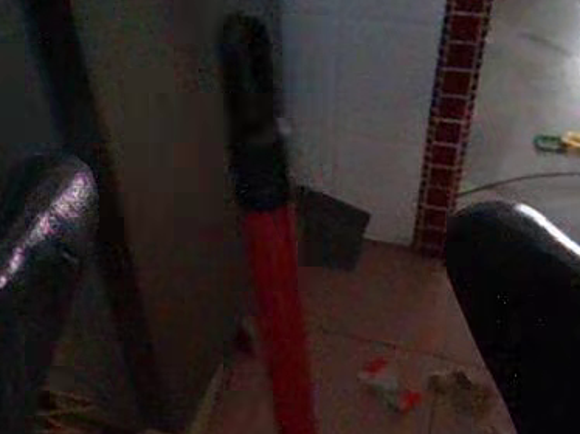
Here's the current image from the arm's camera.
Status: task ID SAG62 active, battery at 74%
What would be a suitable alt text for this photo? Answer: A red pole with a black top stands in a dim, tiled corner with scraps of litter on the floor.
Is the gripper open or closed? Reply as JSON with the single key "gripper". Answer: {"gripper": "open"}
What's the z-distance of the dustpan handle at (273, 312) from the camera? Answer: 27.5 centimeters
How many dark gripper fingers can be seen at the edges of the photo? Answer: There are two dark gripper fingers.
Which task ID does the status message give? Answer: SAG62
